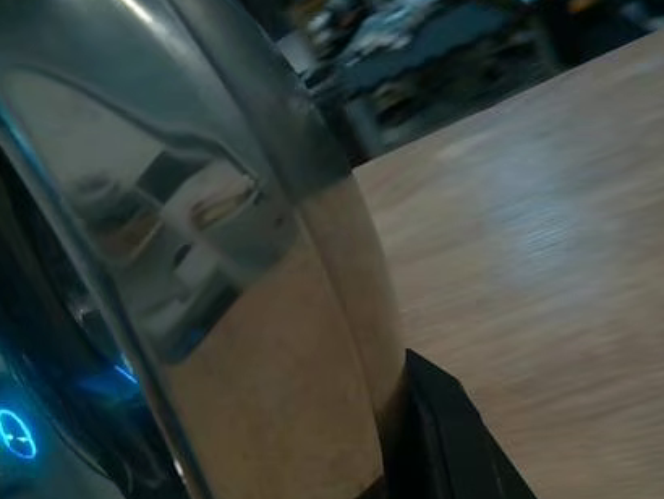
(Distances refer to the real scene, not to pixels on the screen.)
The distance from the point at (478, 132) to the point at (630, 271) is 13.5 centimeters.
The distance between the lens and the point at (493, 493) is 6.9 centimeters.
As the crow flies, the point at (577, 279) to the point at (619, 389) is 4.4 centimeters.
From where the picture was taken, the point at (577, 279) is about 19.8 centimeters away.
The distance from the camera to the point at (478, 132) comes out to 31.1 centimeters.
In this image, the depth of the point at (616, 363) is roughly 16.7 centimeters.
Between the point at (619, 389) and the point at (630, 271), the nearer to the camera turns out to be the point at (619, 389).
